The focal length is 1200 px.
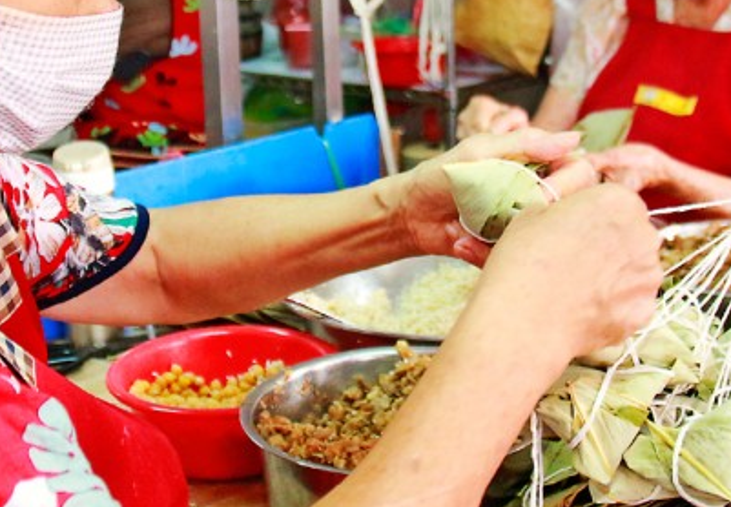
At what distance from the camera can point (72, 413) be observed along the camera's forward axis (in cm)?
133

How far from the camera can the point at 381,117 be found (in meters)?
3.21

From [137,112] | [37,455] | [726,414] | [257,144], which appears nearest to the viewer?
[37,455]

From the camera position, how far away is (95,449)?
1345 mm

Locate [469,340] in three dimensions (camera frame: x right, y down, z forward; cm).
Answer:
(10, 8, 118)

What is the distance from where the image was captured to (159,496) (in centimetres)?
142

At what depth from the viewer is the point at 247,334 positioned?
2215mm

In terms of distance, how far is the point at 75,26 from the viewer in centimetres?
133

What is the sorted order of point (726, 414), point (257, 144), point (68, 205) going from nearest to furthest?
point (726, 414)
point (68, 205)
point (257, 144)

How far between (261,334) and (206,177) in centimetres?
79

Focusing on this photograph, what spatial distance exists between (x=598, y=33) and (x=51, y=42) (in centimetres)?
271

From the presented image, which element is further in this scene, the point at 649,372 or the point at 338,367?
the point at 338,367

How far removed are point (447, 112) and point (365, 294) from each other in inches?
75.2

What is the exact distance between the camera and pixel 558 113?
151 inches

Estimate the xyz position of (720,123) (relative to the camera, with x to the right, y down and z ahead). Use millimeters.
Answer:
(967, -357, 3312)

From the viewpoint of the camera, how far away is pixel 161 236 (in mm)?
1991

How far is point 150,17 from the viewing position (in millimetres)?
3995

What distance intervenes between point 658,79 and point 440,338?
1.67 m

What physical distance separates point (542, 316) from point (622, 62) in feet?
8.37

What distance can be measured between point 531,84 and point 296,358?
2.89 metres

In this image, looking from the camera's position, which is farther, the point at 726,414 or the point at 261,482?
the point at 261,482

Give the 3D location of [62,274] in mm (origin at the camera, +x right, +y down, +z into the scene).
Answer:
(-469, 33, 1843)

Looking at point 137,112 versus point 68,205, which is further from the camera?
point 137,112
